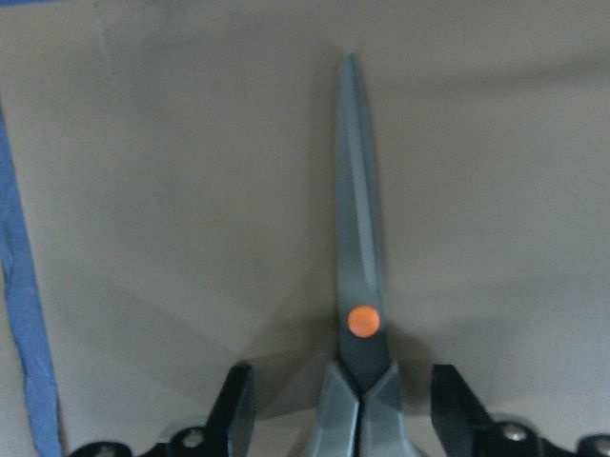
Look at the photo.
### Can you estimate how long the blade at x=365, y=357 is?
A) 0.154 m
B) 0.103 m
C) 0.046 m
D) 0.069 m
B)

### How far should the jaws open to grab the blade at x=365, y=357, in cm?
1.3 cm

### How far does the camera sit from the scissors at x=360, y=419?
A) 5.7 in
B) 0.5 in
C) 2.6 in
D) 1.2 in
A)

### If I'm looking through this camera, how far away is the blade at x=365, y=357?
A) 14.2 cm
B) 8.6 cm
A)

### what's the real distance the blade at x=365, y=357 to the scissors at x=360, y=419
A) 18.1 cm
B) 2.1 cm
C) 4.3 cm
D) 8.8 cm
B)

